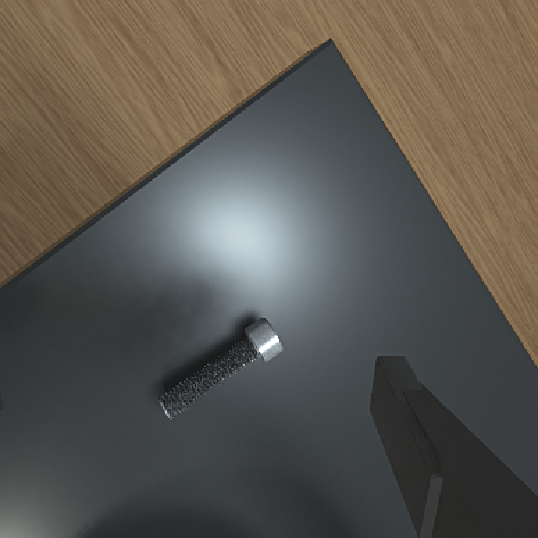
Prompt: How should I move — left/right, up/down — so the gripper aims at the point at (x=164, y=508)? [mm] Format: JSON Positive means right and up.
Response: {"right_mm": -16, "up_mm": -91}

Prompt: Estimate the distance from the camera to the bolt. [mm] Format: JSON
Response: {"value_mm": 186}

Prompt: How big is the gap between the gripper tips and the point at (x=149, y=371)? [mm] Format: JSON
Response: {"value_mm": 66}

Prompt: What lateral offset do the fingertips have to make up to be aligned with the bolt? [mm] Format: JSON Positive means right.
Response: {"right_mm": 18}

